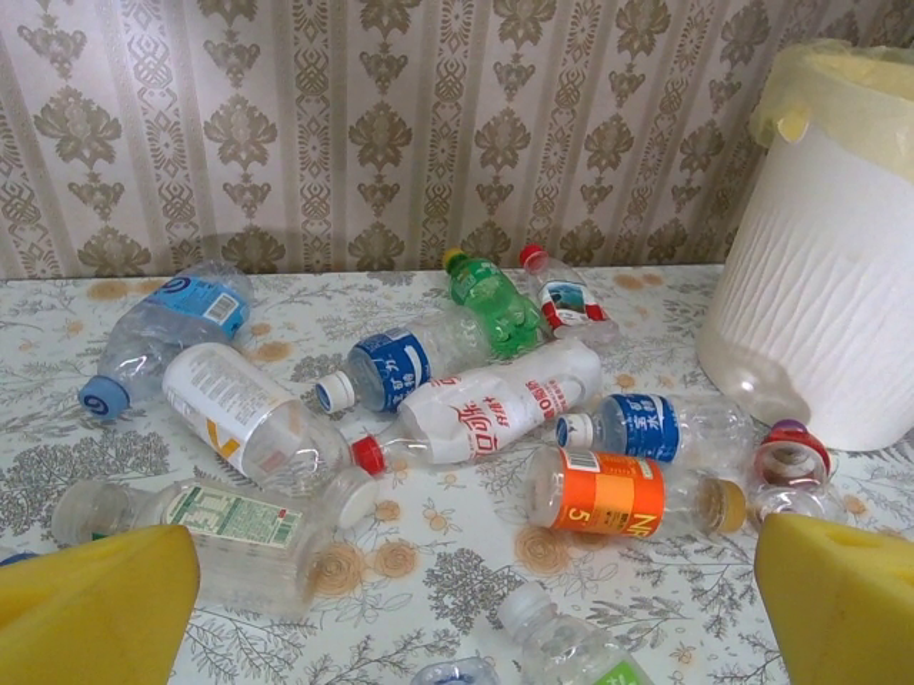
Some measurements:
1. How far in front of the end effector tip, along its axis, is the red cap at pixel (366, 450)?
275 mm
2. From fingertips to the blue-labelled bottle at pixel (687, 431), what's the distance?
409 mm
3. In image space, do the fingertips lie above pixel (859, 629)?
yes
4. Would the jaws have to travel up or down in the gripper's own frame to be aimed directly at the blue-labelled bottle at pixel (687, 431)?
down
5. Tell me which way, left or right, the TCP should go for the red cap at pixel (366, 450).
left
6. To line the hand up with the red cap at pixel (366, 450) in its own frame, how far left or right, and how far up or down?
75 mm to the left, 186 mm down
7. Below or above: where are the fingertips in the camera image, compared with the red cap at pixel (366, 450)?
below
